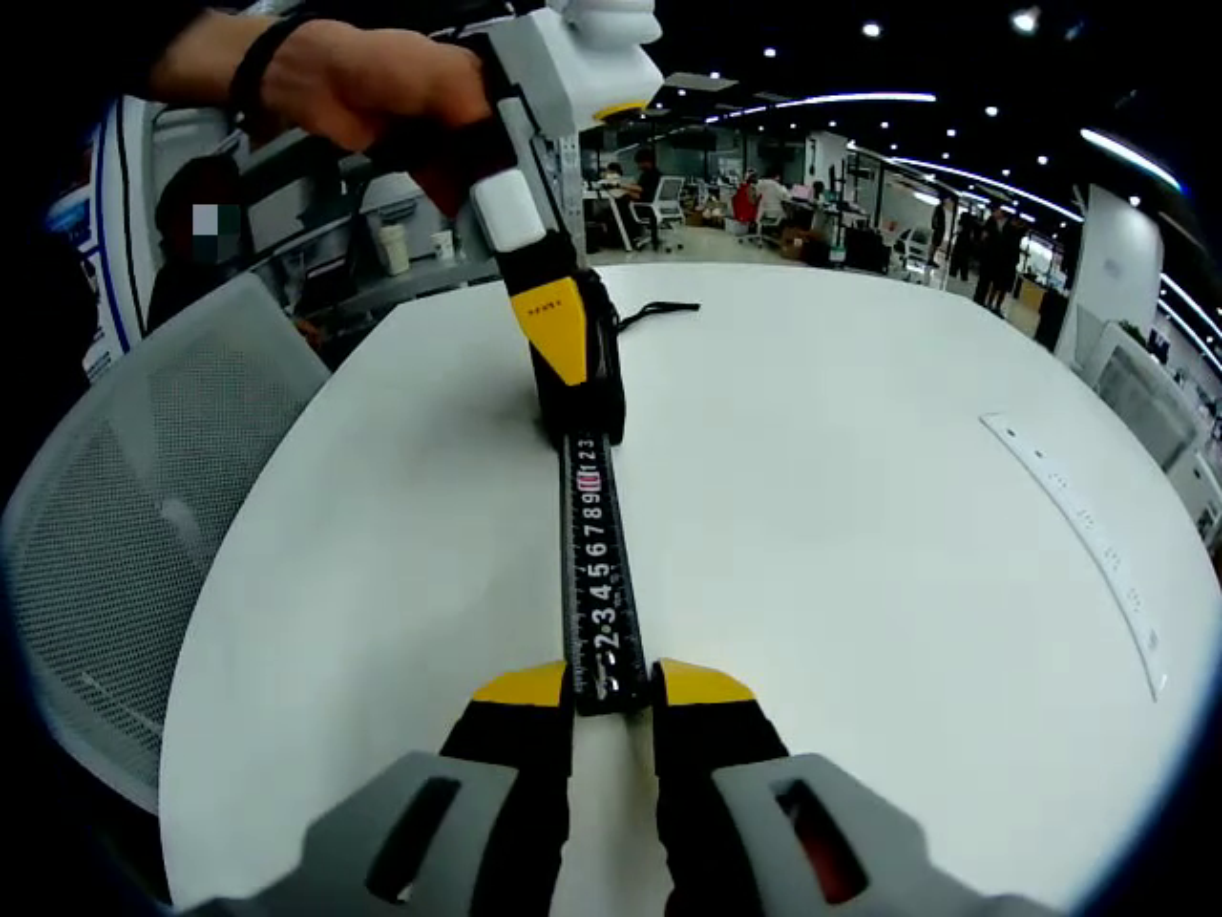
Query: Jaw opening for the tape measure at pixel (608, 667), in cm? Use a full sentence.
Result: The true width of the tape measure at pixel (608, 667) is 2.4 centimeters.
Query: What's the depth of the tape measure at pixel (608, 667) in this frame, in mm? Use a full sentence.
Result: The tape measure at pixel (608, 667) has a depth from the camera of 112 millimeters.
